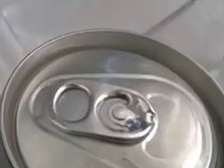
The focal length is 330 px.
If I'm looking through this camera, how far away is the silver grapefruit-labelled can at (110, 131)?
~7.5 centimeters.
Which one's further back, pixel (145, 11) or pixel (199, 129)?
Pixel (145, 11).
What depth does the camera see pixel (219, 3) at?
~25.5 centimeters.
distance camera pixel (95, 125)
~7.5 centimeters.
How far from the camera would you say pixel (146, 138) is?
~7.7 centimeters.
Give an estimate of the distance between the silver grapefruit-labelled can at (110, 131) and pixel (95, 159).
~0.7 centimeters.
